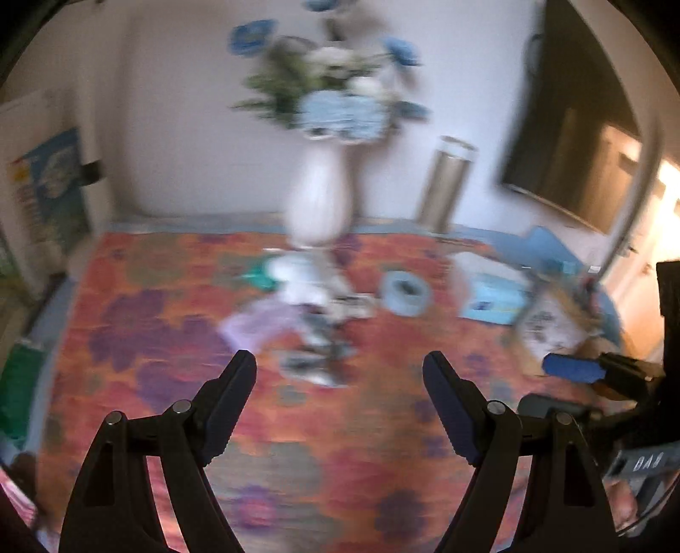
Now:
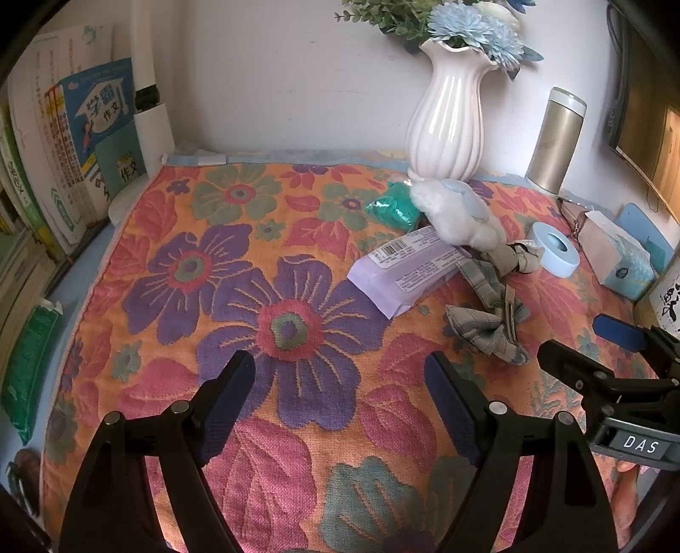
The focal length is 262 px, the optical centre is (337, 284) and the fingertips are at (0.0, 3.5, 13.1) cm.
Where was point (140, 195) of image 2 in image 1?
[91, 260]
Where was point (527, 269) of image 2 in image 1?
[360, 316]
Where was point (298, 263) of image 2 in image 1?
[195, 320]
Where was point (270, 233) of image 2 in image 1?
[179, 296]
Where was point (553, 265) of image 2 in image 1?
[397, 307]
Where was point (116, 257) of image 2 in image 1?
[78, 310]
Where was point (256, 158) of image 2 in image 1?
[175, 227]
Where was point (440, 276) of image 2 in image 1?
[278, 329]
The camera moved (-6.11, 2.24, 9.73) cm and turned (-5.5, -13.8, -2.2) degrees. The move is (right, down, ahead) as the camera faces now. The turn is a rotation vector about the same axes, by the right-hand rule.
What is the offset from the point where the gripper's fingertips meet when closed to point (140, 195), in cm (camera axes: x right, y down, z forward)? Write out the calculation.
Match in image 1: (91, 260)
Lens distortion: too large to triangulate
Depth ≈ 20.7 cm
Right of the camera ≈ -20.8 cm
Down from the camera ≈ -9.3 cm
From the fingertips = (right, down, depth) − fingertips = (-20.8, -9.3, 20.7) − (0.0, 3.5, 13.1) = (-20.8, -12.8, 7.6) cm
If I closed now, would that point be between the fingertips? no
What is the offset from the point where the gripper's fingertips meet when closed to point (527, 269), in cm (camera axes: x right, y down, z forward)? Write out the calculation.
Match in image 1: (360, 316)
Lens distortion: too large to triangulate
Depth ≈ 17.1 cm
Right of the camera ≈ 15.5 cm
Down from the camera ≈ -1.2 cm
From the fingertips = (right, down, depth) − fingertips = (15.5, -1.2, 17.1) − (0.0, 3.5, 13.1) = (15.5, -4.7, 4.0) cm
If I closed now, would that point be between the fingertips? no
